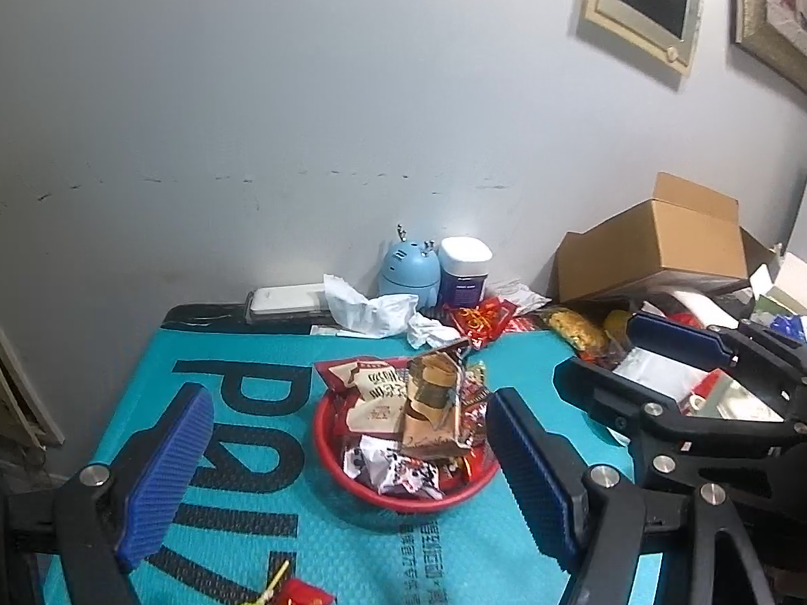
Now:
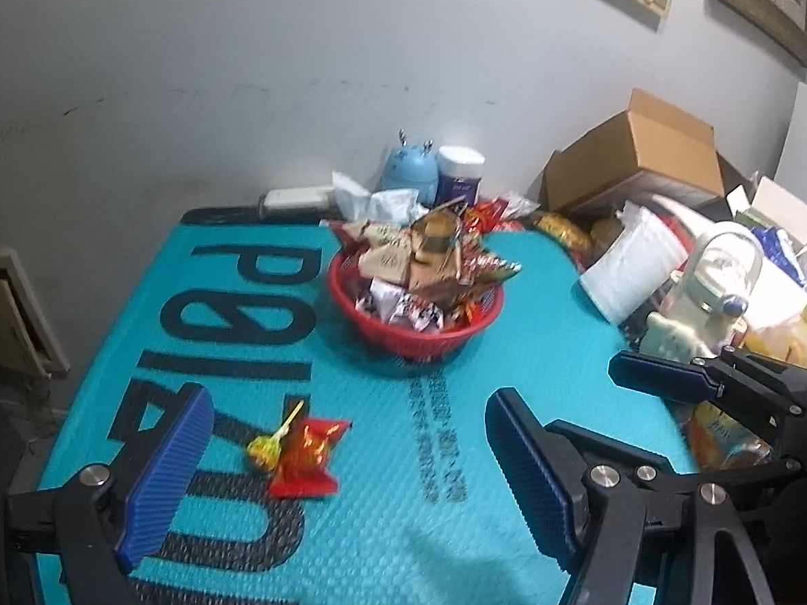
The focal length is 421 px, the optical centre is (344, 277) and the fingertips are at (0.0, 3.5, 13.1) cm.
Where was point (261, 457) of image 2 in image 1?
out of view
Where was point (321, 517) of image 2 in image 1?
out of view
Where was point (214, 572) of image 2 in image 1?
out of view
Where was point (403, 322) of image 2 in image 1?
[395, 490]
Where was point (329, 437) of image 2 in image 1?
out of view
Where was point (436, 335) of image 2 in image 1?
[431, 501]
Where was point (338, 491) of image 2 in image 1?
out of view
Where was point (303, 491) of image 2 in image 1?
out of view
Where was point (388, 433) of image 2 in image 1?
[375, 597]
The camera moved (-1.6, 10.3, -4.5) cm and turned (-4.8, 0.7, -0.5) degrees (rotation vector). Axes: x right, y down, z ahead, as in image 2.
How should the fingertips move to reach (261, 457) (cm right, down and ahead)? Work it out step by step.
In image 1: out of view, so can't triangulate
Depth by eye ~ 28.7 cm
Right of the camera ~ -6.2 cm
Down from the camera ~ 13.4 cm
Offset = (right, down, depth) - fingertips = (-6.2, 13.4, 28.7) - (0.0, 3.5, 13.1) = (-6.2, 9.9, 15.6) cm
Is that point where the fingertips would close? no
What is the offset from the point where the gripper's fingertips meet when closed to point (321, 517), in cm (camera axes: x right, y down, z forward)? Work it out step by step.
In image 1: out of view, so can't triangulate
Depth by eye ~ 27.1 cm
Right of the camera ~ -1.7 cm
Down from the camera ~ 17.5 cm
Offset = (right, down, depth) - fingertips = (-1.7, 17.5, 27.1) - (0.0, 3.5, 13.1) = (-1.7, 14.0, 14.0) cm
Is that point where the fingertips would close? no
